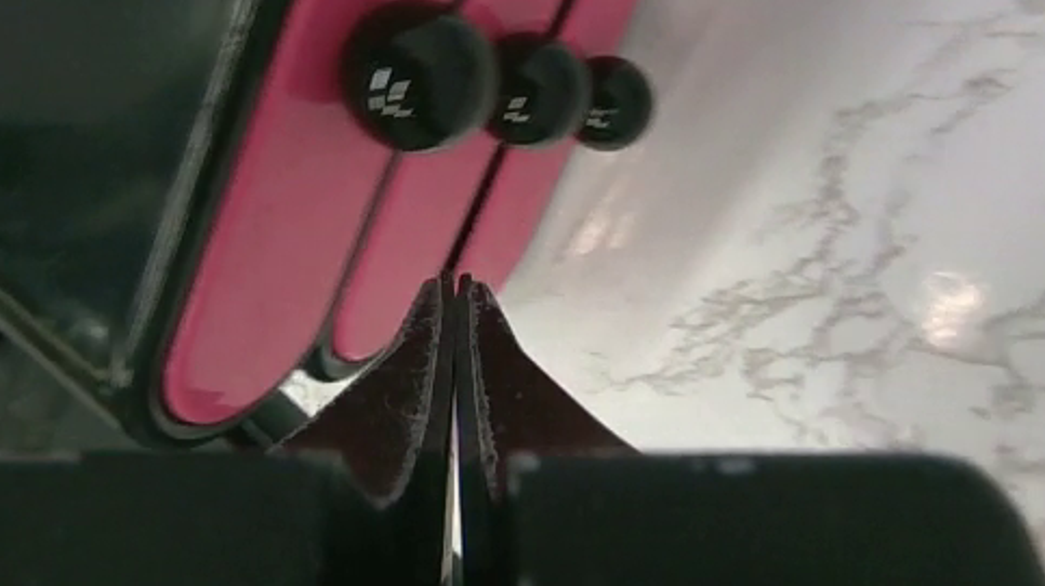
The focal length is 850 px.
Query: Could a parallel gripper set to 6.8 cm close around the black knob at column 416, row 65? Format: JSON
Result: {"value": true}
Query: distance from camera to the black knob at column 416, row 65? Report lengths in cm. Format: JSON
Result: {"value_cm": 15.8}
